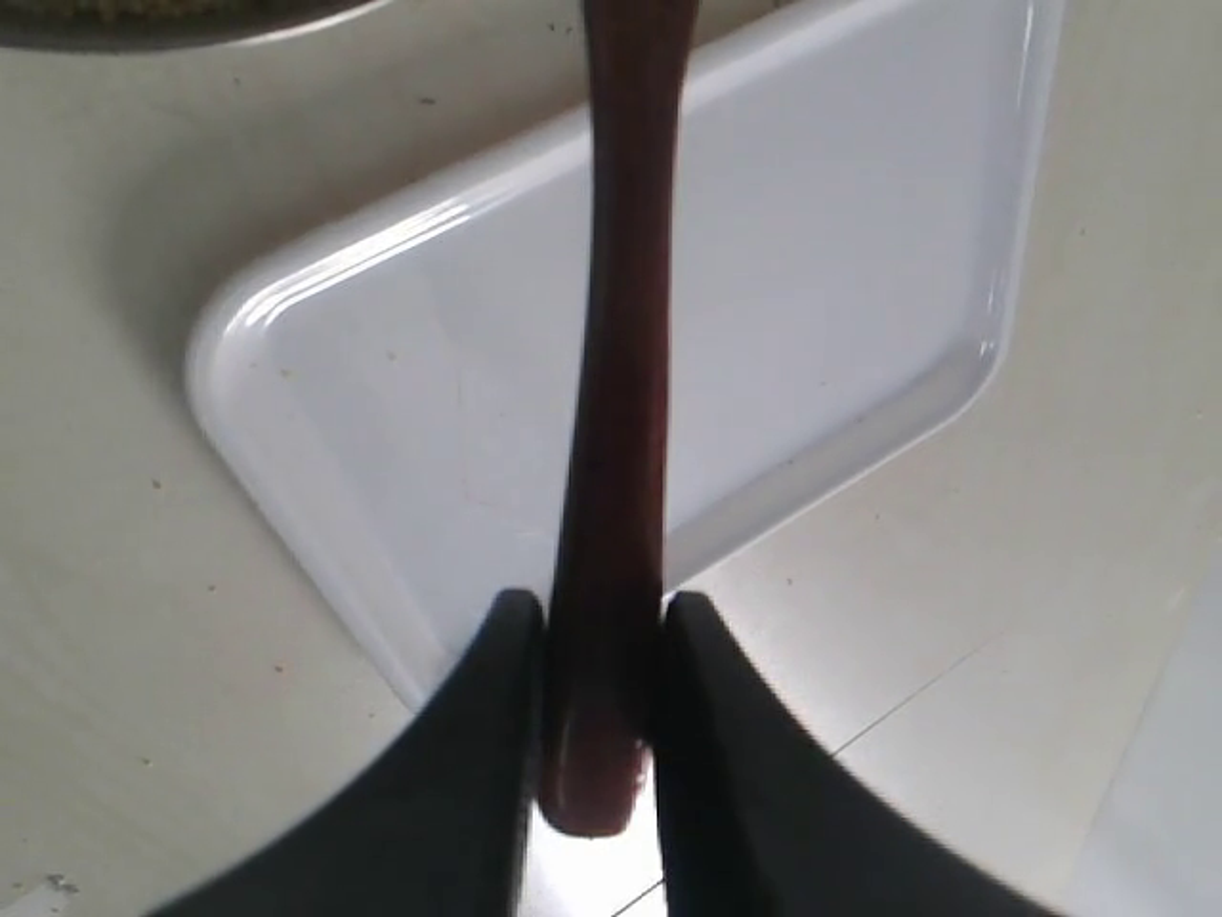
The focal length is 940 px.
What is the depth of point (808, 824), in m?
0.072
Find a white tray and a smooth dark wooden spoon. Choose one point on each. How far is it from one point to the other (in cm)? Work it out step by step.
White tray: at (384, 373), depth ≈ 24.1 cm
Smooth dark wooden spoon: at (604, 612), depth ≈ 10.7 cm
Offset across the image ≈ 6.6 cm
Depth offset = 24.1 - 10.7 = 13.4 cm
Distance = sqrt(offset across the image^2 + depth offset^2) = sqrt(6.6^2 + 13.4^2) = 14.9 cm
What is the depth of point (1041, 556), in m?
0.547
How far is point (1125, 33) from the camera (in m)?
0.315
